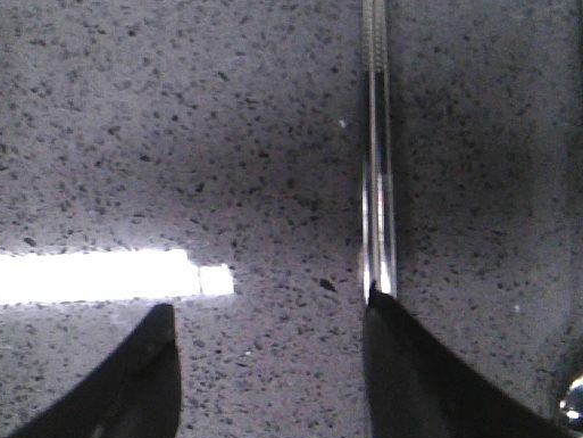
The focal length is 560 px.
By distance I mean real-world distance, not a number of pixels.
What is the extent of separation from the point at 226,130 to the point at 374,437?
124 millimetres

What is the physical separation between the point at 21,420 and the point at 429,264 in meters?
0.157

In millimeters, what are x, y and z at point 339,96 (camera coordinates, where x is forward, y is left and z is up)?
(191, -16, 42)

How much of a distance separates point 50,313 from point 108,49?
0.094m

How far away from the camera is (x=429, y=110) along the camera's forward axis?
0.195m

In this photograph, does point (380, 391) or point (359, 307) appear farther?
point (359, 307)

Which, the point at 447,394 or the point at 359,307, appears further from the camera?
the point at 359,307

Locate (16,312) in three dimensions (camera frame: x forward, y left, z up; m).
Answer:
(0.196, 0.097, -0.033)

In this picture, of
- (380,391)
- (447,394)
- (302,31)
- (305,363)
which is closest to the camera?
(447,394)

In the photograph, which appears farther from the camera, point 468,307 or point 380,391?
point 468,307

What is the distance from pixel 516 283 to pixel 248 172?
0.104 m

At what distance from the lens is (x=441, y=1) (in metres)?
0.188

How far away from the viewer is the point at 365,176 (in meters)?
0.197

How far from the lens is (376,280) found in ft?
0.667

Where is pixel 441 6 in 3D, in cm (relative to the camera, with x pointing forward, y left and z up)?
(18.9, -5.0, 7.2)

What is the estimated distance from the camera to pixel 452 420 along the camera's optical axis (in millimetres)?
73

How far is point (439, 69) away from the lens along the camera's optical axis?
192mm

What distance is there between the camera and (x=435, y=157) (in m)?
0.198

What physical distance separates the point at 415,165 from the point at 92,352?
132 mm

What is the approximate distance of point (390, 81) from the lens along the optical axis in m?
0.192

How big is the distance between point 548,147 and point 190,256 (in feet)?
0.428

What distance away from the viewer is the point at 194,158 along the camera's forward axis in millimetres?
191

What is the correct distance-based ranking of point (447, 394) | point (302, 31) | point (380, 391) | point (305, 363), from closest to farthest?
point (447, 394), point (380, 391), point (302, 31), point (305, 363)
